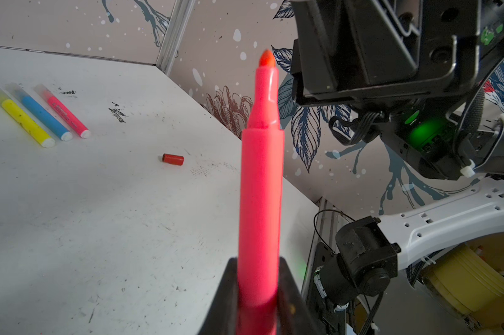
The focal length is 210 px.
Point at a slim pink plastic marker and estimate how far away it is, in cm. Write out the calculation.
Position in the image: (261, 174)
Opposite edges: (240, 193), (281, 194)
Span in pixels = √((281 − 240)² + (194 − 193)²) = 41 px
Real span ≈ 1.4 cm
Depth = focal length × real span / span in pixels = 210 × 1.4 / 41 = 7.2 cm
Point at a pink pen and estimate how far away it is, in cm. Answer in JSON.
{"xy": [59, 107], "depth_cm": 35.9}
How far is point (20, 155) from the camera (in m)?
0.28
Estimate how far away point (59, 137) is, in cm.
32.6
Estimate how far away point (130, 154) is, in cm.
38.2
